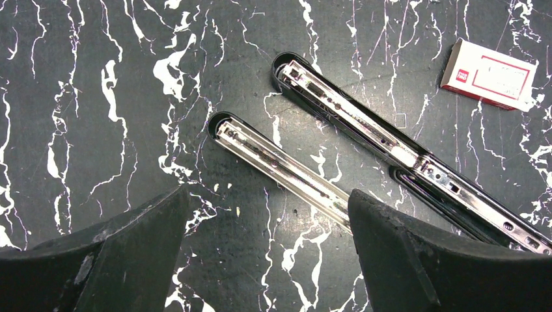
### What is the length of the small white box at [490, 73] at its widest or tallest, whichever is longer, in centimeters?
That's around 7.3 centimeters.

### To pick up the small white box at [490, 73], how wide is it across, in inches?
Best guess: 1.6 inches.

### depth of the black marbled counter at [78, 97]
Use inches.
It's about 9.5 inches away.

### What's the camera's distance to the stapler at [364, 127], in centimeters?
Maybe 22.4 centimeters.

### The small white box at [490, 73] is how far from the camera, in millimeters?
Roughly 235 millimeters.

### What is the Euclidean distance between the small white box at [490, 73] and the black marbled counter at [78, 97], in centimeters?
Somewhere around 35.4 centimeters.

